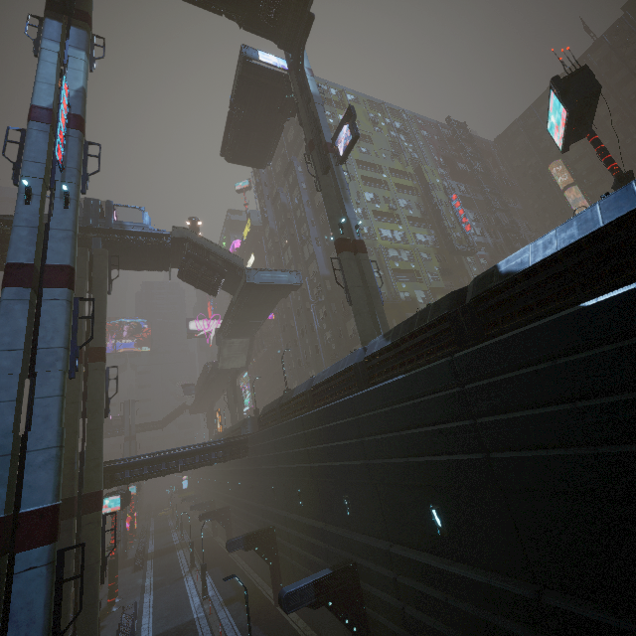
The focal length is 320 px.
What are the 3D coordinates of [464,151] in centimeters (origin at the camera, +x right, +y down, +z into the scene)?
(2588, -2939, 5616)

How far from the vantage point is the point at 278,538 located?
2423 cm

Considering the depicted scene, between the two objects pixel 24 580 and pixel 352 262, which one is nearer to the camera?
pixel 24 580

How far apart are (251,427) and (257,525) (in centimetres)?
958

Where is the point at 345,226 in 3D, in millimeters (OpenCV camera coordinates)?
(1857, -6246, 21609)

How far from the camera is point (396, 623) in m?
12.2

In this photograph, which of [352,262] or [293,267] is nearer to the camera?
[352,262]

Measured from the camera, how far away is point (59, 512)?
1045 cm

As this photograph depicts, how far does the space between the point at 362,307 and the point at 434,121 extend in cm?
5947

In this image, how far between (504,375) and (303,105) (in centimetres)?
2566

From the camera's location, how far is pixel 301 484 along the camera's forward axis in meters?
20.2

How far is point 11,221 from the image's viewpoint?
23.8 meters

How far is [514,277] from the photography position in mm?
8328

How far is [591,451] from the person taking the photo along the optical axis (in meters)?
6.61

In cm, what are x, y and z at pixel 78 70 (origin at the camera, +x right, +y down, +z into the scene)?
(-1325, -1369, 1756)

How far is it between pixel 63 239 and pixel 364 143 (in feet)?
147

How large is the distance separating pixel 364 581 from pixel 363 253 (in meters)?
17.5

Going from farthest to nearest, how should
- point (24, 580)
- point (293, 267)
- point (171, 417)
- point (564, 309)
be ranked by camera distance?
point (171, 417)
point (293, 267)
point (24, 580)
point (564, 309)

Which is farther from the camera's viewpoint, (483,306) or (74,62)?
(74,62)

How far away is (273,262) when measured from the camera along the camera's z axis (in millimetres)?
51844

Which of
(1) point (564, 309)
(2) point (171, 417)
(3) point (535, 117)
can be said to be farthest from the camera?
(2) point (171, 417)

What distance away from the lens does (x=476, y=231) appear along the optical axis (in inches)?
2028

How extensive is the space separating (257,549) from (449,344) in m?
22.6
